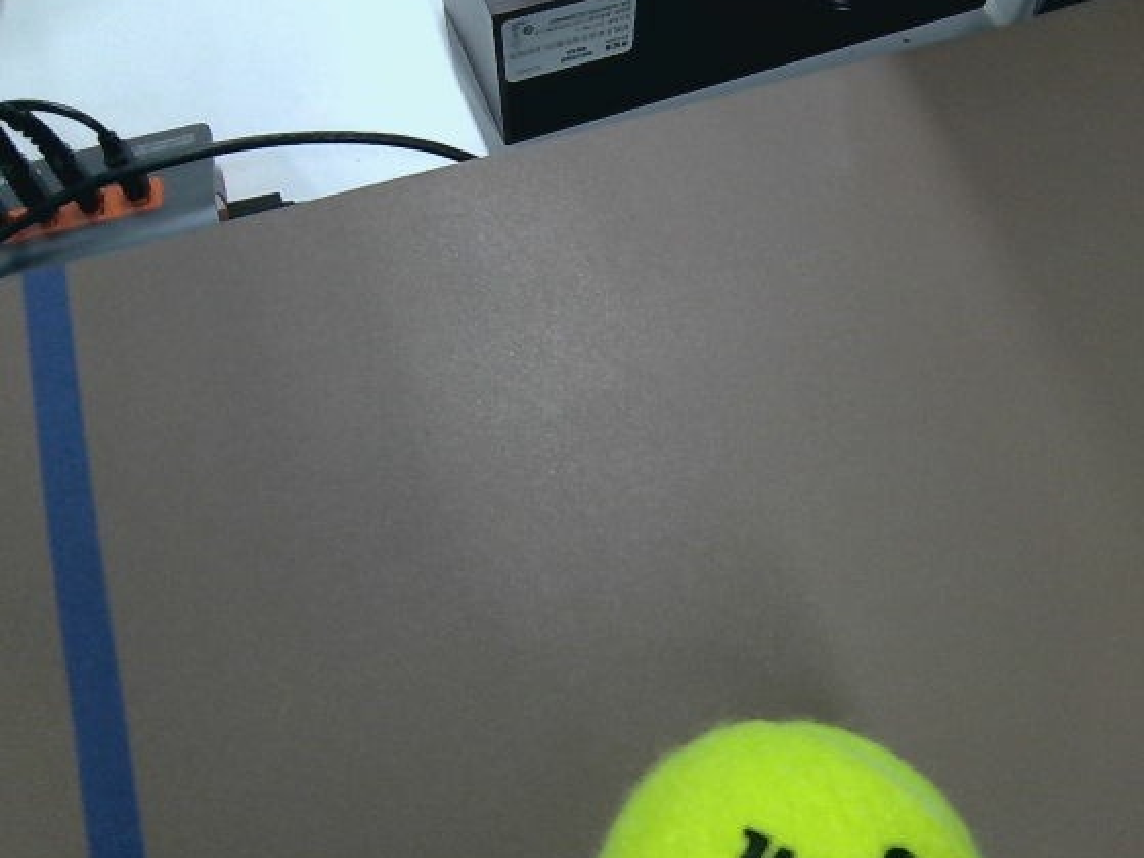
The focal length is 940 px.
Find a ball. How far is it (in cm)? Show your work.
Pixel: (766, 807)
Endpoints: (623, 809), (952, 809)
Apparent size = 952 - 623 = 329 px
Real size ≈ 5.5 cm
Distance from the camera = focal length · real size / apparent size = 940 · 5.5 / 329 = 15.7 cm
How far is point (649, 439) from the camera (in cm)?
22.9
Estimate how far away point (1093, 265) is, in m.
0.258
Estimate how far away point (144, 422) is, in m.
0.222
